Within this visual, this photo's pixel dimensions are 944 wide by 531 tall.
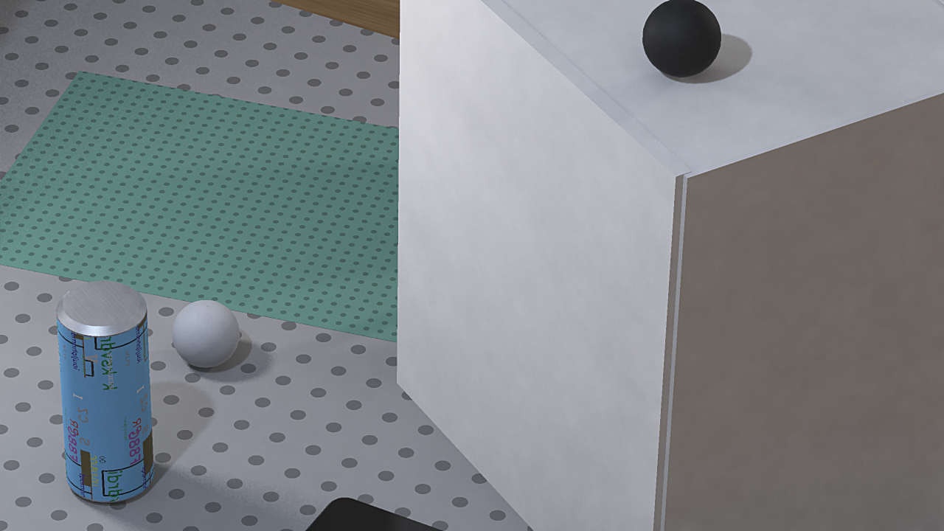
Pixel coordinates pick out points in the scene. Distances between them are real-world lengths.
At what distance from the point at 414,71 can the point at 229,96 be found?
1.444 ft

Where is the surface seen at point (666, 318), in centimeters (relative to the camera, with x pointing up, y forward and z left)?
(-2.8, 192.4, -10.4)

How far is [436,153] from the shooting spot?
211.4cm

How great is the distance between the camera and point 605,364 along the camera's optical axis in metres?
2.003

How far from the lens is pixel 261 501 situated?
7.110 ft

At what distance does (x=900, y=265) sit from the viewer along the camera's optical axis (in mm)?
1997

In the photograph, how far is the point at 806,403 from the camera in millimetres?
2017

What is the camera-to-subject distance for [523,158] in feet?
6.617

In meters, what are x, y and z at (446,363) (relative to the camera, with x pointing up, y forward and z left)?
(-0.060, 2.189, 0.016)

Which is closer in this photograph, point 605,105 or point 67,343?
point 605,105

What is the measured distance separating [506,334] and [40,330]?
35.7 cm

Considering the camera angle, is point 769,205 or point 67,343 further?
point 67,343

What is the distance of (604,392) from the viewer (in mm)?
2014

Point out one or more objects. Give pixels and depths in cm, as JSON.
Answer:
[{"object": "ball", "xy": [681, 37], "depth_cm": 191.8}]

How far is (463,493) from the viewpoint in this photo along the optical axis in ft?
7.142

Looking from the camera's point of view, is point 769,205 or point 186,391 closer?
point 769,205

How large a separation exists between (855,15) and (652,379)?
0.236 meters

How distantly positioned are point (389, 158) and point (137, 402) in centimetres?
40.1
